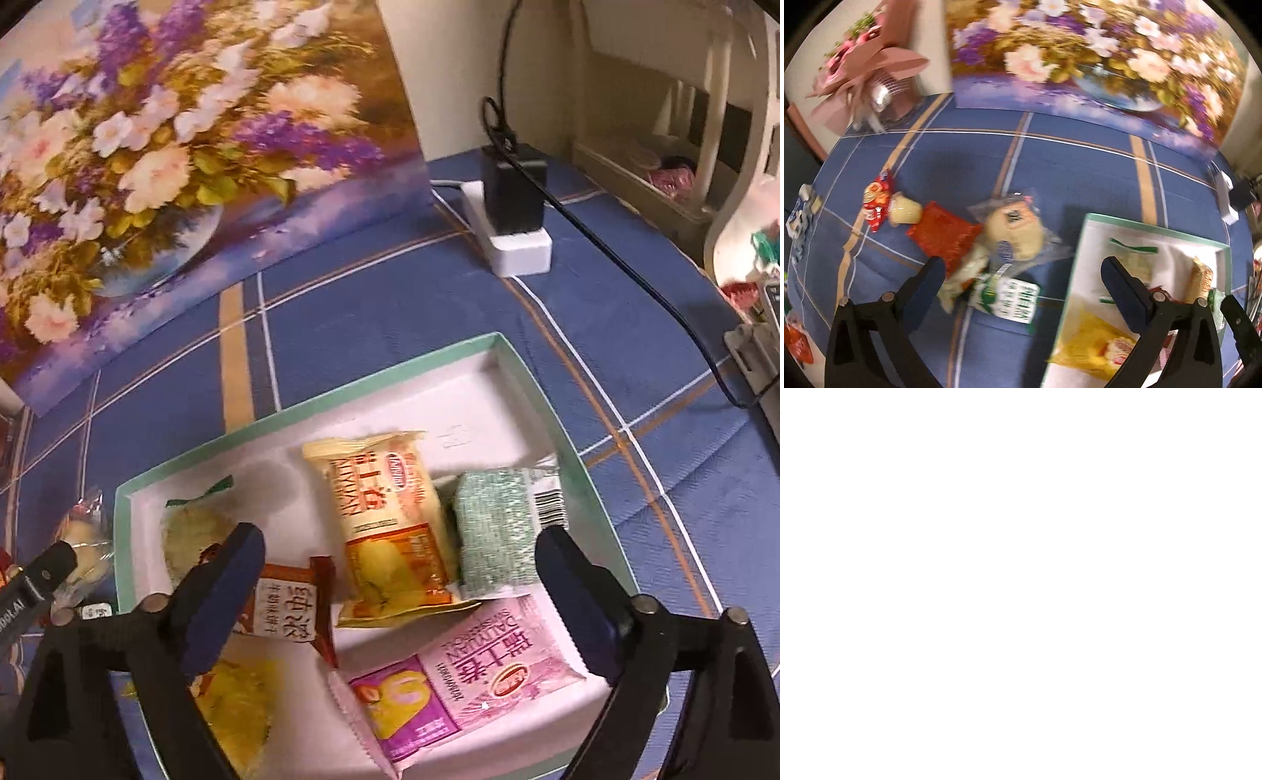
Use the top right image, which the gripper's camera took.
Report the depth value at the green-white packet located at [1014, 298]. Measure in cm.
Answer:
15.5
What distance separates the jelly cup located at [905, 210] from the camera, in cm?
Answer:
19.7
Find the depth of the red packet located at [945, 235]. Measure in cm.
Answer:
17.1
Camera distance of the tray located at [1152, 228], in cm?
Answer:
17.8
At what distance from the camera does the point at [943, 271] appear, in cm?
Answer:
9.7
Give me the range from the camera to the wrapped bun located at [1014, 235]. Measure in cm.
Answer:
15.5
I want the one farther from the camera, the point at [1002, 170] or the point at [1051, 325].
Answer:
point at [1002, 170]
